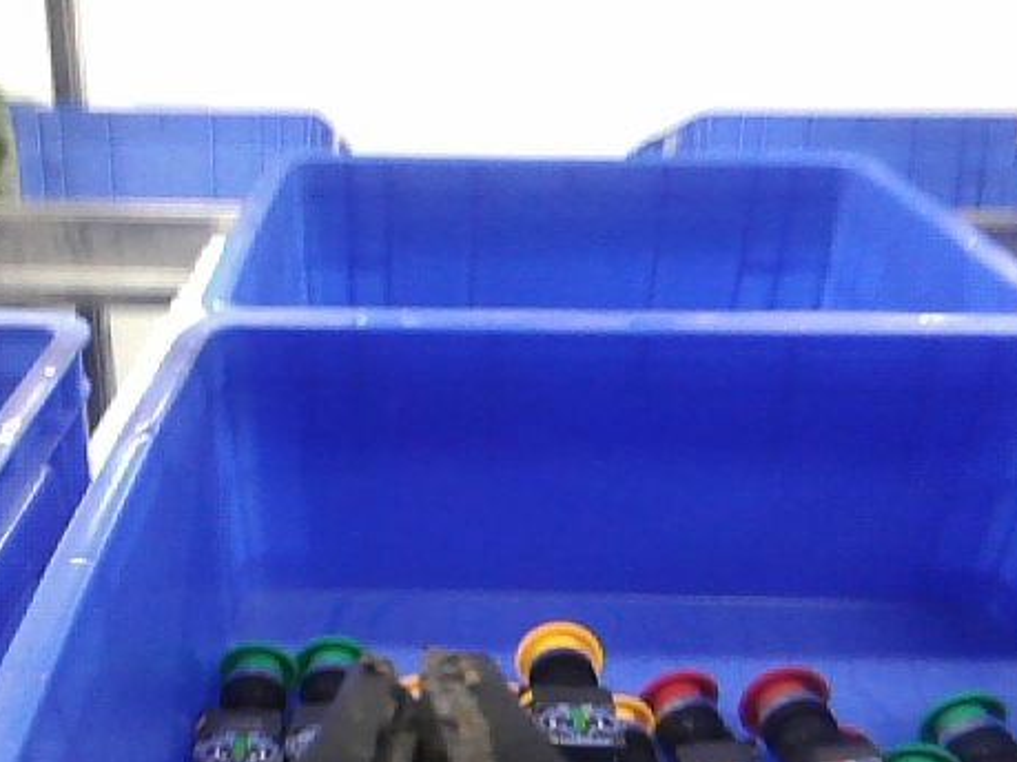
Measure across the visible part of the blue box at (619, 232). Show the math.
Real size: about 42.9 cm
Opposite edges: (236, 228), (981, 236)
Size in pixels = sqrt((981 - 236)^2 + (236 - 228)^2) = 745 px
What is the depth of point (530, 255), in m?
0.789
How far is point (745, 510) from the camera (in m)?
0.551
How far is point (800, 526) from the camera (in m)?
0.555
